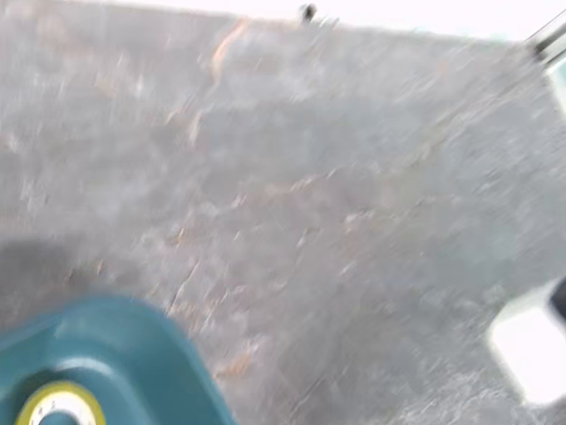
[request] Where along the depth axis is the spot at pixel x=148, y=98, counting from the camera?
a) 247 mm
b) 1139 mm
c) 684 mm
d) 411 mm
[reply] d
[request] Find the depth of the spot at pixel x=380, y=25.
a) 400 mm
b) 662 mm
[reply] b
[request] How much distance separates the camera from the spot at pixel x=322, y=248?
a) 252 mm
b) 446 mm
[reply] b
